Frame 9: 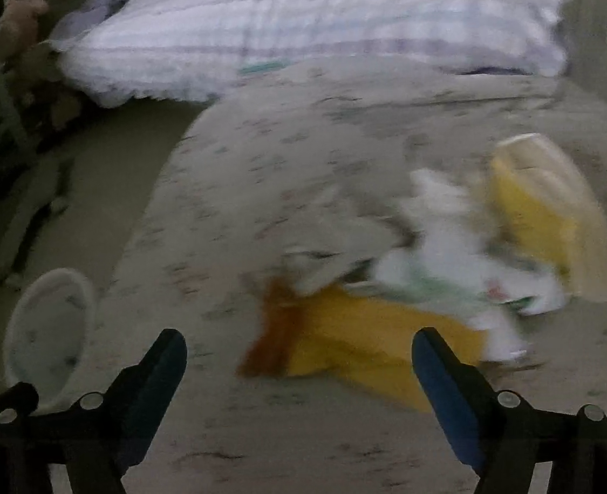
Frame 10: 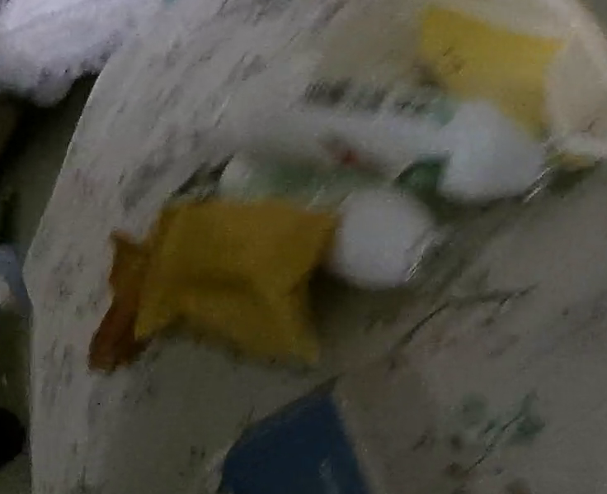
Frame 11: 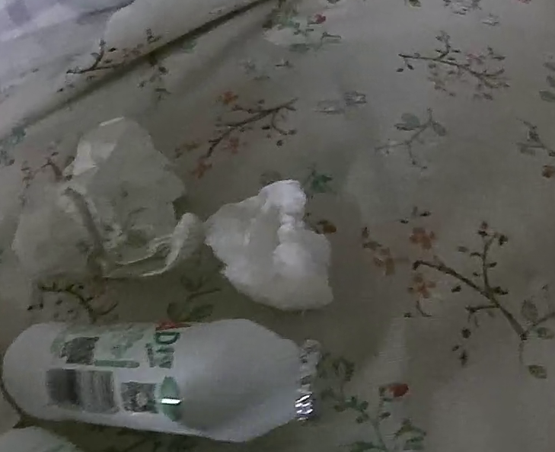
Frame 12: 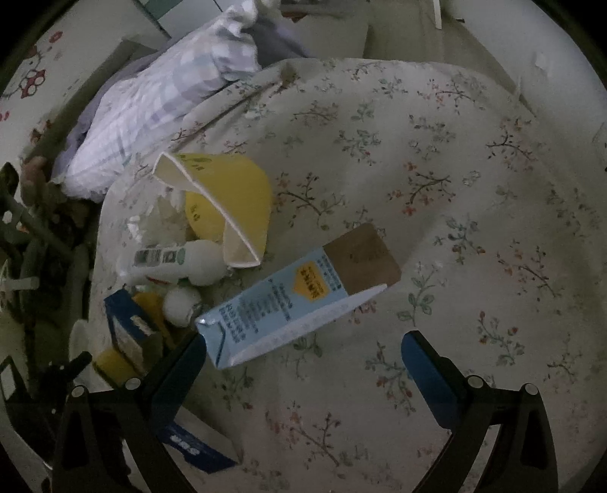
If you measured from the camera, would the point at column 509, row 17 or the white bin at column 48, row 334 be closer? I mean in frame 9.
point at column 509, row 17
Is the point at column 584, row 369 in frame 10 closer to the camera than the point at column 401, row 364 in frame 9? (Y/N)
Y
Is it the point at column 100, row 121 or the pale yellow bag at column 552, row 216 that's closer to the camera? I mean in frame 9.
pale yellow bag at column 552, row 216
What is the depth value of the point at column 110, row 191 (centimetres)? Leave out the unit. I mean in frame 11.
14.7
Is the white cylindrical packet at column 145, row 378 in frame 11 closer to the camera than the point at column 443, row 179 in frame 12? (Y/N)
Y
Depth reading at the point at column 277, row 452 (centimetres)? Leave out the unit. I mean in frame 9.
18.5
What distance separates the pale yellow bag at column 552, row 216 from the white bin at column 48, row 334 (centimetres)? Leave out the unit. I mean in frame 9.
59.5
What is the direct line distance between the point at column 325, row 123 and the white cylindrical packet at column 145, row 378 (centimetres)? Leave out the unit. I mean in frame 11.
13.5
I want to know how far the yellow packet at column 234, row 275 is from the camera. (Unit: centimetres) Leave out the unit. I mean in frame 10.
19.1
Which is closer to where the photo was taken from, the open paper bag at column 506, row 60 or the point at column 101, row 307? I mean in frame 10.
open paper bag at column 506, row 60
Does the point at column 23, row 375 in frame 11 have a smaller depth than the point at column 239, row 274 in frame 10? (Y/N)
Y
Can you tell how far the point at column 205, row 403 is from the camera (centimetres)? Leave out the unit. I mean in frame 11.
12.2
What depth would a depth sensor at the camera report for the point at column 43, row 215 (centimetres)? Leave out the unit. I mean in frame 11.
18.4
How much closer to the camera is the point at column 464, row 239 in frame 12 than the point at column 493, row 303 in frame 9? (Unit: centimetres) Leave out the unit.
3.6
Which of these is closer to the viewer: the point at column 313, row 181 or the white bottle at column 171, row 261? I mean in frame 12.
white bottle at column 171, row 261
